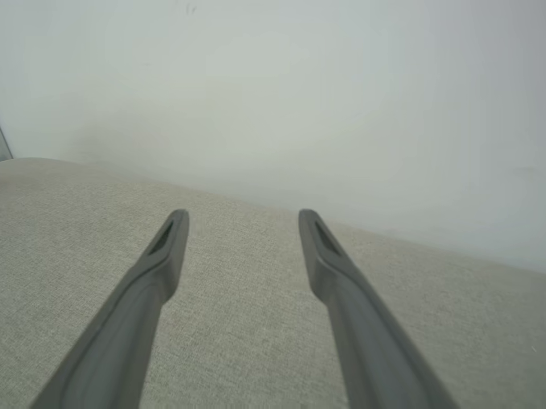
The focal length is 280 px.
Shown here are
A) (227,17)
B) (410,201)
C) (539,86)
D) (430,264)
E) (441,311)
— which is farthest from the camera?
(410,201)

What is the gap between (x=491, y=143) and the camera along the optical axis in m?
0.420

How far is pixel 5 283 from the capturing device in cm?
23.0

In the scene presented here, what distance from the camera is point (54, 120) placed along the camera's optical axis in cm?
65.2

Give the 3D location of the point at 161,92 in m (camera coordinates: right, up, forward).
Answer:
(-0.221, 0.225, 0.526)

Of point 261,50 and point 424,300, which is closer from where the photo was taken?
point 424,300

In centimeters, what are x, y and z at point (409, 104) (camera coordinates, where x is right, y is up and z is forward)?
(19.8, 14.7, 42.5)

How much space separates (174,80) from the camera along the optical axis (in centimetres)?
50.6

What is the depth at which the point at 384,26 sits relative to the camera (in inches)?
15.23

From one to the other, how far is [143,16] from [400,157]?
50.6 cm

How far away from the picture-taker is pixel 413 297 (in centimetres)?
27.6

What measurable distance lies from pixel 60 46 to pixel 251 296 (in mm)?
681

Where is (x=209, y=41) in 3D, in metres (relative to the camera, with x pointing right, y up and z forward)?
(-0.109, 0.278, 0.456)

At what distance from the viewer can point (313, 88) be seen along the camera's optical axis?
44.9 cm

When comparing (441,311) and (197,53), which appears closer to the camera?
(441,311)

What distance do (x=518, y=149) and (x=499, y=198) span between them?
0.255 feet

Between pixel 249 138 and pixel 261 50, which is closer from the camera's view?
pixel 261 50

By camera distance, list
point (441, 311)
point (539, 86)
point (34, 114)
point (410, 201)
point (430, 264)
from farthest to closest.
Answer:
point (34, 114), point (410, 201), point (539, 86), point (430, 264), point (441, 311)

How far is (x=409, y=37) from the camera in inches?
15.15

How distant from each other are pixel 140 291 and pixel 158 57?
55.0 centimetres

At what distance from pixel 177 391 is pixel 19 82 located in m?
0.865

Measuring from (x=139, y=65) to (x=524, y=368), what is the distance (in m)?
0.672

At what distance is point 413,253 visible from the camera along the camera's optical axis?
13.71 inches
